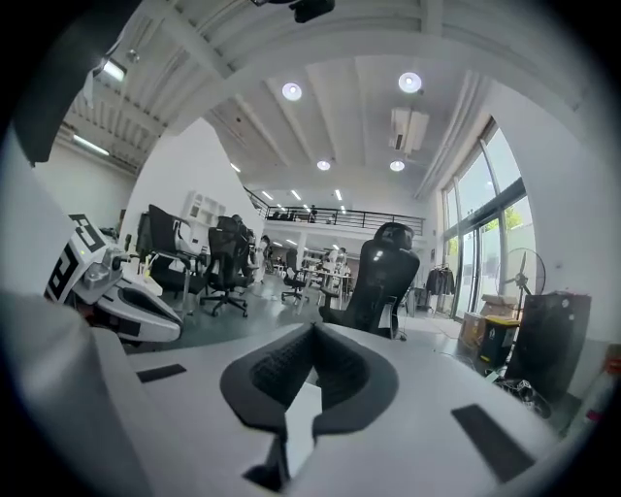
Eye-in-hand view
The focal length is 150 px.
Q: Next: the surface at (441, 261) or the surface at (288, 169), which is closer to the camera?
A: Of the surface at (441, 261) and the surface at (288, 169), the camera is closer to the surface at (441, 261).
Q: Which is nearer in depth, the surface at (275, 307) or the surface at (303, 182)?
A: From the camera's viewpoint, the closer of the surface at (275, 307) and the surface at (303, 182) is the surface at (275, 307).
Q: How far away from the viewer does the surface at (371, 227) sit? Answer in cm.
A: Seen from the camera, the surface at (371, 227) lies at a depth of 645 centimeters.
